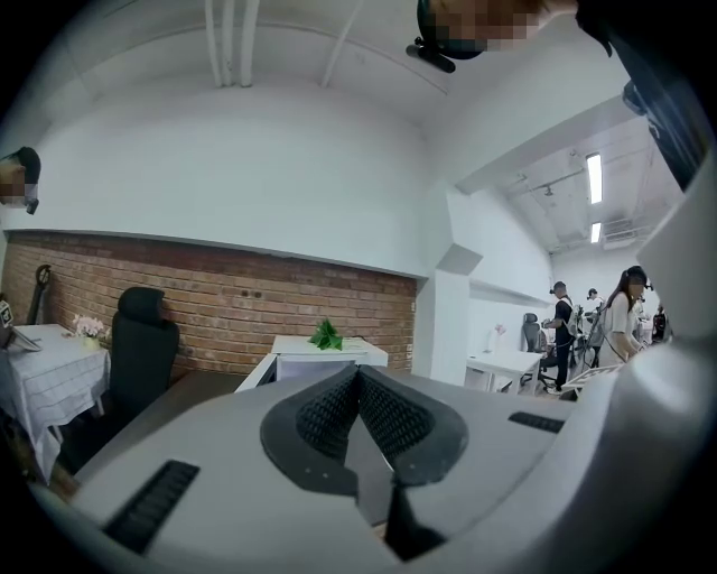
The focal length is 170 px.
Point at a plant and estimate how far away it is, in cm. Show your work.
Location: (325, 338)
Endpoints: (317, 329), (337, 349)
Span in pixels = sqrt((337 - 317)^2 + (349 - 329)^2) = 28 px
True span ≈ 11.2 cm
Distance = focal length * true span / span in pixels = 170 * 11.2 / 28 = 68.0 cm
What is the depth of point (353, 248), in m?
0.925
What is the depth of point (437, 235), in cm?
109.4
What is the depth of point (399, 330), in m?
1.148
